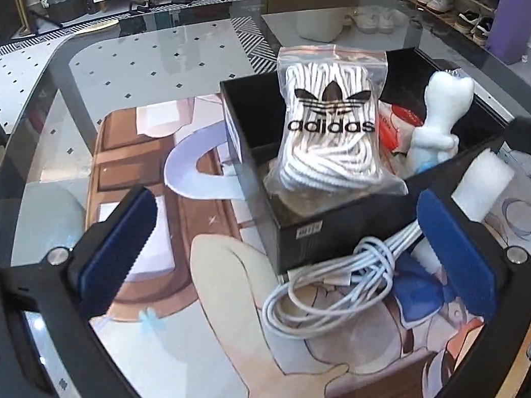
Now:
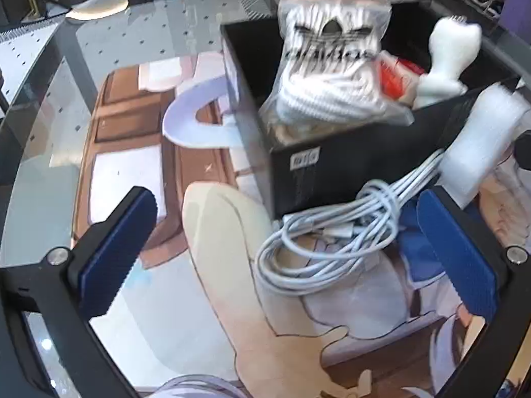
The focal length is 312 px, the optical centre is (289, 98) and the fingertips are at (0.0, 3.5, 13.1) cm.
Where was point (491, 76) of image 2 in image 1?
[481, 124]
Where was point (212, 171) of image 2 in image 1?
[216, 223]
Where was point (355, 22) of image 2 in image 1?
[354, 85]
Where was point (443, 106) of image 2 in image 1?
[437, 169]
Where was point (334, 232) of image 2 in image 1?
[333, 281]
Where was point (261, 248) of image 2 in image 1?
[268, 299]
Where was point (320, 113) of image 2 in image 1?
[322, 186]
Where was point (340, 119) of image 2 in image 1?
[341, 190]
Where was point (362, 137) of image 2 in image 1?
[361, 205]
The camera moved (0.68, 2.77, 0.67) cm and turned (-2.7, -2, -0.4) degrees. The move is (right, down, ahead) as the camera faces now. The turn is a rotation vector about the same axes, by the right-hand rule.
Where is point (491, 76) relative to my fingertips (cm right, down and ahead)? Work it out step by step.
Match in image 1: (481, 124)
Lens distortion: too large to triangulate
Depth by eye ≈ 19.8 cm
Right of the camera ≈ 15.1 cm
Down from the camera ≈ -1.6 cm
From the fingertips = (right, down, depth) - fingertips = (15.1, -1.6, 19.8) - (0.0, 3.5, 13.1) = (15.1, -5.1, 6.7) cm
Is that point where the fingertips would close? no
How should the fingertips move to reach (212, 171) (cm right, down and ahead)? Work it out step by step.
Match in image 1: (216, 223)
Lens distortion: too large to triangulate
Depth by eye ≈ 19.1 cm
Right of the camera ≈ -4.9 cm
Down from the camera ≈ 4.7 cm
From the fingertips = (right, down, depth) - fingertips = (-4.9, 4.7, 19.1) - (0.0, 3.5, 13.1) = (-4.9, 1.2, 6.0) cm
Is that point where the fingertips would close? no
